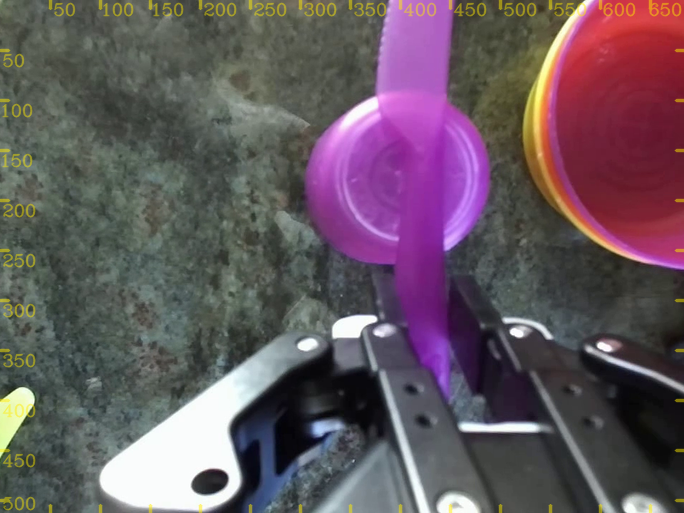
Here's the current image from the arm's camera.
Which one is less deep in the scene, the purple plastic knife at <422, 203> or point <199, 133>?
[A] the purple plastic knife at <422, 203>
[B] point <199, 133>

A

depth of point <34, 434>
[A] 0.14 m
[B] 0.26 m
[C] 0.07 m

B

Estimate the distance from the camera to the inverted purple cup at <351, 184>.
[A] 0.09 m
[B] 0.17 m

B

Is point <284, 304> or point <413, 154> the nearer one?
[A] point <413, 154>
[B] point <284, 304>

A

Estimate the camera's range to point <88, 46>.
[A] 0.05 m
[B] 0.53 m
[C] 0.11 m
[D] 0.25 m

D

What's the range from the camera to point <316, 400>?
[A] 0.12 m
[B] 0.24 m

A

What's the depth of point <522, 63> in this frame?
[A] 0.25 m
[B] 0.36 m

A

